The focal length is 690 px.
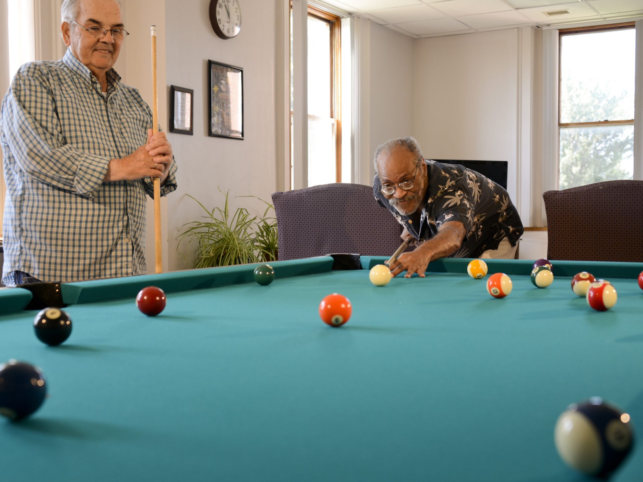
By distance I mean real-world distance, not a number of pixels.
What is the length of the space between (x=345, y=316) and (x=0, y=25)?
136 inches

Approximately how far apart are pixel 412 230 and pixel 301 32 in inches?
138

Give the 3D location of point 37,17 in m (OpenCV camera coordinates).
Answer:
(-1.65, -1.30, 4.09)

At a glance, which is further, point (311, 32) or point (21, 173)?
point (311, 32)

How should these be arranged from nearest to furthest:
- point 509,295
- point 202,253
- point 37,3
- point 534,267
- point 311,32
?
1. point 509,295
2. point 534,267
3. point 37,3
4. point 202,253
5. point 311,32

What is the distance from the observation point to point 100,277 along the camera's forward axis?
90.1 inches

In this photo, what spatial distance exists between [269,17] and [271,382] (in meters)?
5.19

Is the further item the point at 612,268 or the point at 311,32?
the point at 311,32

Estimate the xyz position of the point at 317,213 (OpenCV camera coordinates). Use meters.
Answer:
(-0.03, -0.17, 4.26)

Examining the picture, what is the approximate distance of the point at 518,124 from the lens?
24.5 feet

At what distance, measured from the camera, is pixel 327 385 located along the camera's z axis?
0.94 m

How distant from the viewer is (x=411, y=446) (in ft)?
2.28

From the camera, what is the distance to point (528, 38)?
736cm

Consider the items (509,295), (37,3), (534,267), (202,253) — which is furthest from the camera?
(202,253)

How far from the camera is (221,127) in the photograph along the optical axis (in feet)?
17.2

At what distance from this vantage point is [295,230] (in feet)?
14.3

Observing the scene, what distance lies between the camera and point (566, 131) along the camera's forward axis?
24.3 feet

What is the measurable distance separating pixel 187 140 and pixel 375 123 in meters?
2.86

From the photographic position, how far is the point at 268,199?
5.80m

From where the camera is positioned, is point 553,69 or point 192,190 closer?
point 192,190

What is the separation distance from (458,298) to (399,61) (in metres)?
6.35

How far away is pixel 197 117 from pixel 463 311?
3805 mm

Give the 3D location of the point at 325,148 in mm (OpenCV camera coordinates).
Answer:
(43, -920, 6968)
